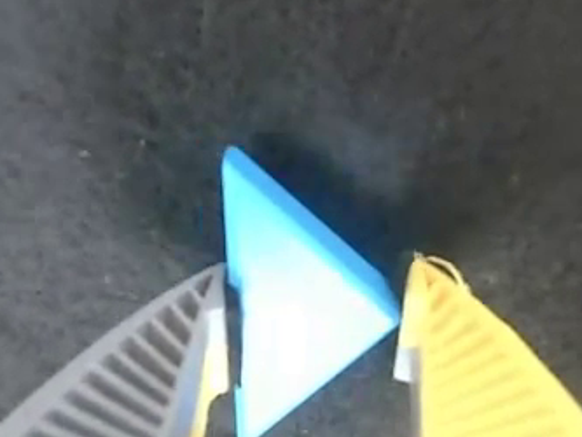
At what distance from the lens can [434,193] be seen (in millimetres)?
111

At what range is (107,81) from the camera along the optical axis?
10.6 cm

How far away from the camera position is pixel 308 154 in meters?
0.11

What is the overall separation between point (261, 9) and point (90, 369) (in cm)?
4.9

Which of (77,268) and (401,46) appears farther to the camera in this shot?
(77,268)

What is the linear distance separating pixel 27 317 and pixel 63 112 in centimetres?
3.6

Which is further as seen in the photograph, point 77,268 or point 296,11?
point 77,268

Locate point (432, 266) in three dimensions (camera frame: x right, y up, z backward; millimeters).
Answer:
(21, -7, -118)

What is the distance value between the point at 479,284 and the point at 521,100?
0.03 m

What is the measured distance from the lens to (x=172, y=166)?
4.40 inches

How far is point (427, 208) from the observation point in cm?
11.3

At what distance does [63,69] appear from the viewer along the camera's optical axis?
105mm

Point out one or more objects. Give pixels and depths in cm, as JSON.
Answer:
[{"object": "blue triangle", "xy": [285, 303], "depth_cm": 11.4}]

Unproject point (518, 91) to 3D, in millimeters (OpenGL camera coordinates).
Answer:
(30, 17, -104)

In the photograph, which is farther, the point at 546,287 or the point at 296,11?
the point at 546,287

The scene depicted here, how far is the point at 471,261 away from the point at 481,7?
3.8cm

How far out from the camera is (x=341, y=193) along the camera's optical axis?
0.367 ft

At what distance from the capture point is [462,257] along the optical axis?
4.61 inches
